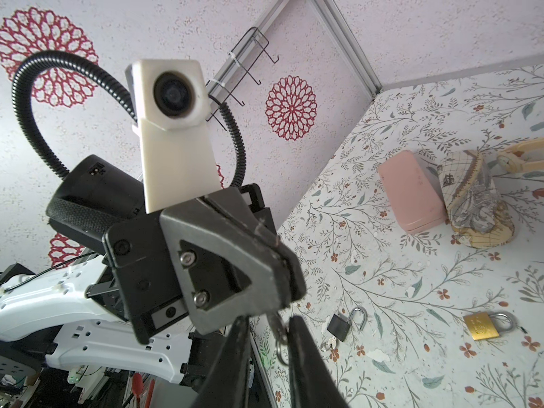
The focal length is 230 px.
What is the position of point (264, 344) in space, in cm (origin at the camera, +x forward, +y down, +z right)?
(49.1, 28.0, -1.7)

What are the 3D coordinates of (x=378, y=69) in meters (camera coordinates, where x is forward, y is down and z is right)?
(0.689, -0.385, 0.323)

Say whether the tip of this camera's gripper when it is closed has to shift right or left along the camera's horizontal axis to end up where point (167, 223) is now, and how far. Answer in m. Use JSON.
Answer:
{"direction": "left", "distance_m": 0.051}

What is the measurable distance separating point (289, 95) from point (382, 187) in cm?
37.1

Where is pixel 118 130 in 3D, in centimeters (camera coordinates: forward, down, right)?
(53.6, -16.5, -36.7)

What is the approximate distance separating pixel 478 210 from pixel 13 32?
852 millimetres

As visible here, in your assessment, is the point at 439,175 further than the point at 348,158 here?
No

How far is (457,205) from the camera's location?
32.5cm

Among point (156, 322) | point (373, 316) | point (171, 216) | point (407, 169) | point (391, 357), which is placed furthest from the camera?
point (407, 169)

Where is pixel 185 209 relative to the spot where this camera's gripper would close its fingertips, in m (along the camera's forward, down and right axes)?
(0.022, -0.046, -0.043)

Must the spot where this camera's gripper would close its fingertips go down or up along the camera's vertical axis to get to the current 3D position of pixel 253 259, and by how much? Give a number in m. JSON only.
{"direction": "up", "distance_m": 0.030}

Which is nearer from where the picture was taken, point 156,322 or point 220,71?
point 156,322

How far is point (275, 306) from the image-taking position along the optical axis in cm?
7.8

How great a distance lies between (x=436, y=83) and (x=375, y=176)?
0.261 metres

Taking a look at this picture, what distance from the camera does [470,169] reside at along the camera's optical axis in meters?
0.340

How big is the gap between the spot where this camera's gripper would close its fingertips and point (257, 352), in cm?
47.0

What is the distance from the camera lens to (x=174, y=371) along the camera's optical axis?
0.367 meters

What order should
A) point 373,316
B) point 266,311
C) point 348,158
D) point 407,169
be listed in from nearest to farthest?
point 266,311, point 373,316, point 407,169, point 348,158

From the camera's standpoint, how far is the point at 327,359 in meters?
0.379

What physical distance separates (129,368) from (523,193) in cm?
61.5

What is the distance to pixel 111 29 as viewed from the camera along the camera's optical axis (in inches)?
19.01

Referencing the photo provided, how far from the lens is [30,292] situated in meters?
0.268

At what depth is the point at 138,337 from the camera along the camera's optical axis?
0.130 meters

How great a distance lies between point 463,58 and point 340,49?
311 millimetres

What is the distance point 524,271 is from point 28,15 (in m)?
0.894

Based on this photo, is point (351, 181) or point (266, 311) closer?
point (266, 311)

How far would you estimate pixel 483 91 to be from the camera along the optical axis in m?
0.434
